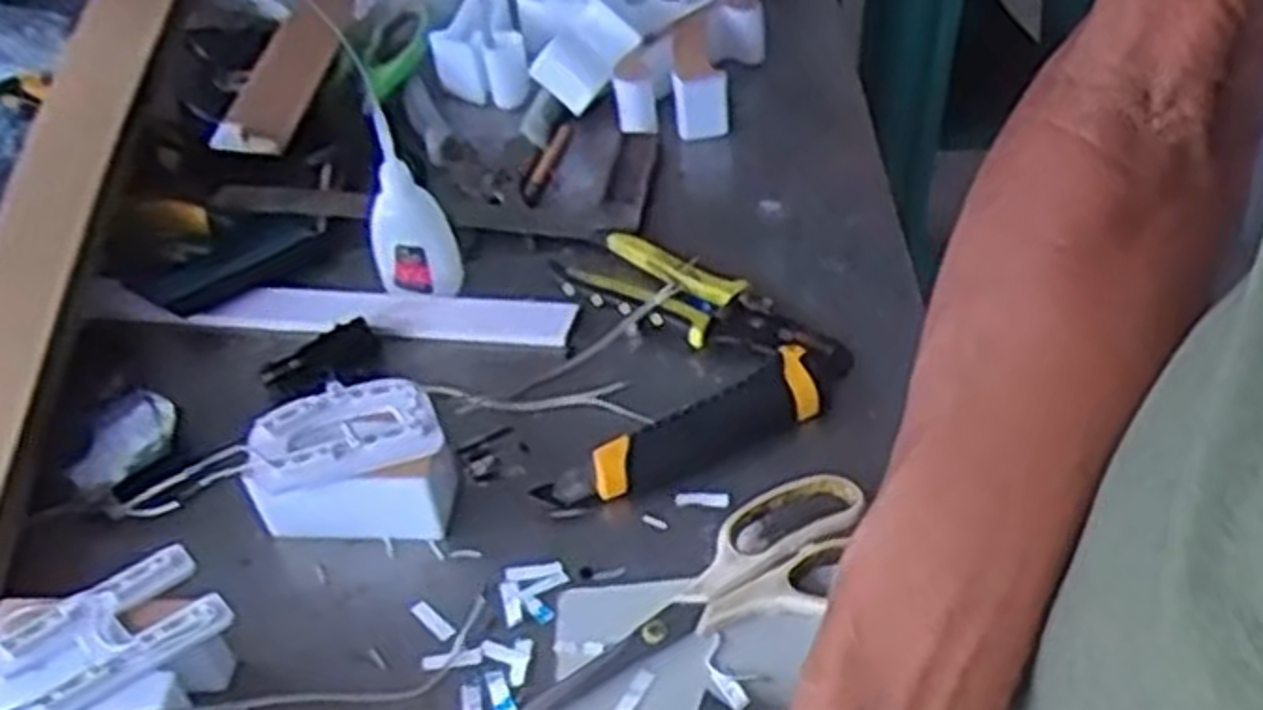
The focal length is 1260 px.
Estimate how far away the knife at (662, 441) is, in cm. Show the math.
Opposite edges: (550, 511), (826, 361)
True size across the view: about 15.9 cm
Apparent size = sqrt((826 - 550)^2 + (511 - 361)^2) = 314 px
Distance from the camera = focal length * true size / apparent size = 1260 * 15.9 / 314 = 63.8 cm
